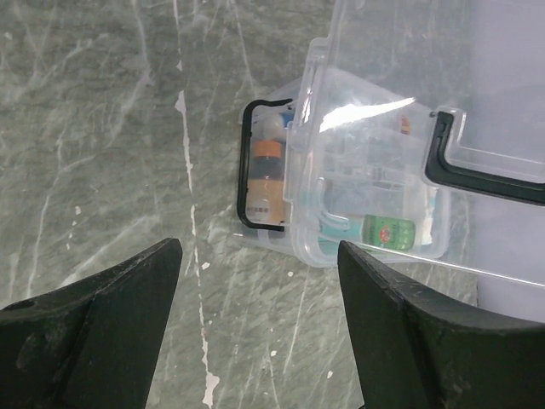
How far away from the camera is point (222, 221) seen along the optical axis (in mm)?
353

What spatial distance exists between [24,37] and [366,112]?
28.0 centimetres

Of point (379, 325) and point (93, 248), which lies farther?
point (93, 248)

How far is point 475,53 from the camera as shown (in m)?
0.670

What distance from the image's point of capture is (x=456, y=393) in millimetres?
62

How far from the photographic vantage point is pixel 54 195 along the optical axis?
0.877 feet

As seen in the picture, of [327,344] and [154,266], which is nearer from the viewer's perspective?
[154,266]

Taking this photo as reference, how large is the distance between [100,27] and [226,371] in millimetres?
354

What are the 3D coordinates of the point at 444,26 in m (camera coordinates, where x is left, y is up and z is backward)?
(-0.313, 0.326, -0.597)

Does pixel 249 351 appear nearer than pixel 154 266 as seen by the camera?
No

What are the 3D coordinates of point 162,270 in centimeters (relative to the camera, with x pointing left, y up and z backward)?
(4.4, -2.6, -13.4)

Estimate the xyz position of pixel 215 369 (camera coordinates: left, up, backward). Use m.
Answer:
(0.059, -0.173, -0.352)

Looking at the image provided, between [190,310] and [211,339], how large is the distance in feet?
0.138

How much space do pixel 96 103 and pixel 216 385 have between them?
0.302 m

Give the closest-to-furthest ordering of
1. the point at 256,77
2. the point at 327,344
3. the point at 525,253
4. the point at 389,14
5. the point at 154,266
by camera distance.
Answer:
the point at 154,266 < the point at 256,77 < the point at 327,344 < the point at 389,14 < the point at 525,253

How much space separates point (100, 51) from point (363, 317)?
0.301 m

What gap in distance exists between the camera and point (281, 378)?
401 millimetres

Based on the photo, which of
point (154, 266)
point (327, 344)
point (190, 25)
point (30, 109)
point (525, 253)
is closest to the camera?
point (154, 266)

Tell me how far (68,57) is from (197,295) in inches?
9.49

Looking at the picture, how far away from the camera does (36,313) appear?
0.229 ft

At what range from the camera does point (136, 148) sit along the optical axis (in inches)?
11.92

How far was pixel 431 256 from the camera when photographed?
353 mm

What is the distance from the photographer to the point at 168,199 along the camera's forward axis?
32.0cm
